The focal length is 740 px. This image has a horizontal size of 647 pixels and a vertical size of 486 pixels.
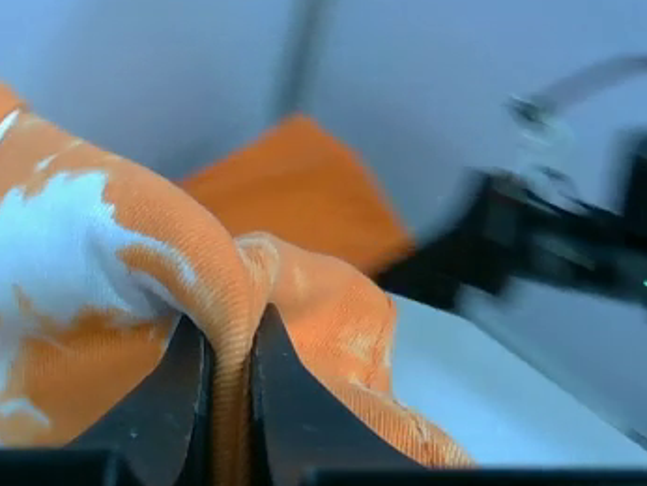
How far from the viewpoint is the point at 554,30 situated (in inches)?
32.21

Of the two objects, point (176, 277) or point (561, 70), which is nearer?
point (176, 277)

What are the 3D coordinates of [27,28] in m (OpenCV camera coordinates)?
(-0.293, -0.212, 0.691)

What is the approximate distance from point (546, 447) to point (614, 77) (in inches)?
16.81

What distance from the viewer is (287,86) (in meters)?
1.076

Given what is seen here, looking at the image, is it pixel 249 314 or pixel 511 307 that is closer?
pixel 249 314

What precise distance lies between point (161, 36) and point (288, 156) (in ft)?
0.691

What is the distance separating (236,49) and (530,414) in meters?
0.599

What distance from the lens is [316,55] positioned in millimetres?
1020

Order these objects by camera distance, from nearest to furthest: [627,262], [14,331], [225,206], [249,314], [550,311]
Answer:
[249,314]
[14,331]
[627,262]
[225,206]
[550,311]

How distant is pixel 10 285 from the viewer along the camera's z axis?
0.150 m

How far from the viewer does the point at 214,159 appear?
1.095m

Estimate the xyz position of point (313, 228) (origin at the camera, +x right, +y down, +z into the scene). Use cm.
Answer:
(-1.4, -1.6, 83.6)

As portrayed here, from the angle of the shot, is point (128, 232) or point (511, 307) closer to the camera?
point (128, 232)

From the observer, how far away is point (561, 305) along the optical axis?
3.213 feet

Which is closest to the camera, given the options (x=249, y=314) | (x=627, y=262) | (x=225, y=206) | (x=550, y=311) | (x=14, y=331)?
(x=249, y=314)

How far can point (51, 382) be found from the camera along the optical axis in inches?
6.08

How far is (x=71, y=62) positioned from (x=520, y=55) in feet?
1.645

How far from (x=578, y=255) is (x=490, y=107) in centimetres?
41.4

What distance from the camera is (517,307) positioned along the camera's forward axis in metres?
1.018

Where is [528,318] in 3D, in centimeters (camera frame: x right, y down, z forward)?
(27.0, 10.1, 101.6)

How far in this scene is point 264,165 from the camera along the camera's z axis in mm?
834

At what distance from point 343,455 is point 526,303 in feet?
3.182
